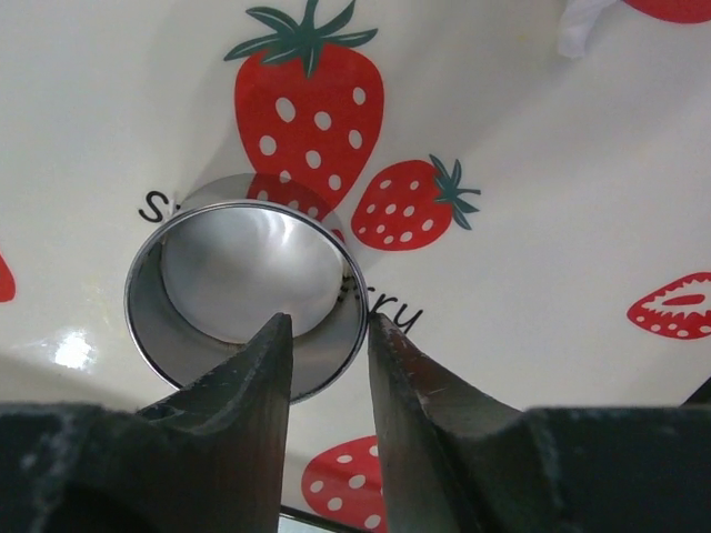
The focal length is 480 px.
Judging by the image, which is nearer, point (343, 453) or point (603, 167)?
point (603, 167)

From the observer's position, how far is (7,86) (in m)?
0.14

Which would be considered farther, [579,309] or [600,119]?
[579,309]

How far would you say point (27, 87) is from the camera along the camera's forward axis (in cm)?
13.5

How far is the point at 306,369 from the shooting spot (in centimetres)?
16.1

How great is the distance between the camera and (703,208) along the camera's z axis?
0.18 meters

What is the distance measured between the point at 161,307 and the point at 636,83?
0.565ft

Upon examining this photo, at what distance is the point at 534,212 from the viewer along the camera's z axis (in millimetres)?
172

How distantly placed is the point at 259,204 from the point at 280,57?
4.4 cm

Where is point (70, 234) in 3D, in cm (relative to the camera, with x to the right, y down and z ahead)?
(-9.6, -1.1, 15.6)

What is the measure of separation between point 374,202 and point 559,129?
0.07m

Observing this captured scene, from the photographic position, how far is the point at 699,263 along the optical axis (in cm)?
18.8

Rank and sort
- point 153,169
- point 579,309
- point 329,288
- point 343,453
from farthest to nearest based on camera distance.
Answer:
point 343,453 > point 579,309 > point 329,288 > point 153,169

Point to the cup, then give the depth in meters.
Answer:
[239, 267], 0.165 meters

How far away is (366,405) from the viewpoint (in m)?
0.20

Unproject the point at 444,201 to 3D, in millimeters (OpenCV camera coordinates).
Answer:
(30, -22, 166)

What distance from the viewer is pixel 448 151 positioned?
0.16m

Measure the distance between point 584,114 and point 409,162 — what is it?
5.9 cm
